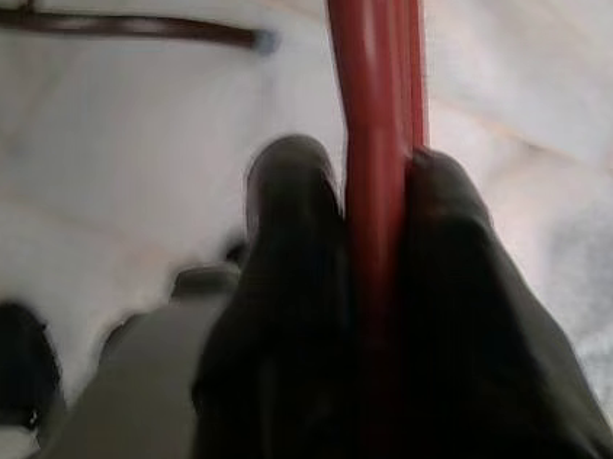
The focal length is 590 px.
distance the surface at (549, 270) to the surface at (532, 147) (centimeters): 12.9
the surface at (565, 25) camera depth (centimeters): 58.5
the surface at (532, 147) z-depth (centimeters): 59.8
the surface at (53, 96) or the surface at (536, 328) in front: surface at (536, 328)
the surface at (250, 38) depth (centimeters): 56.6
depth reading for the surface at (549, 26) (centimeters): 58.4
